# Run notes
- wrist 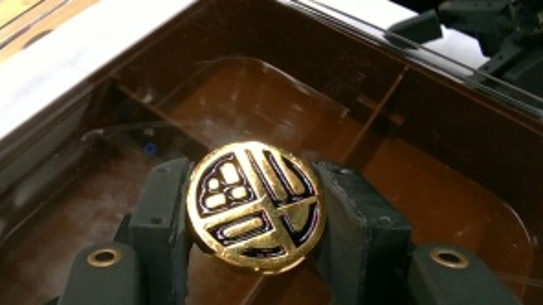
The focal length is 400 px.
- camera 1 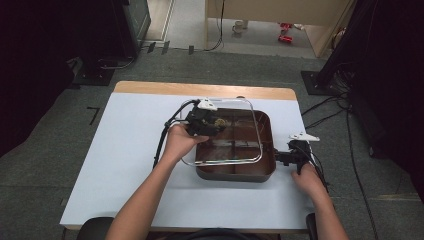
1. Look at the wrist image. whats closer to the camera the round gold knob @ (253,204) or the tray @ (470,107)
Comparing the round gold knob @ (253,204) with the tray @ (470,107), the nearer to the camera is the round gold knob.
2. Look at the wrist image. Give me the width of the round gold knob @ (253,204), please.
A grasp on the round gold knob @ (253,204) requires a jaw opening of about 3.3 centimetres.
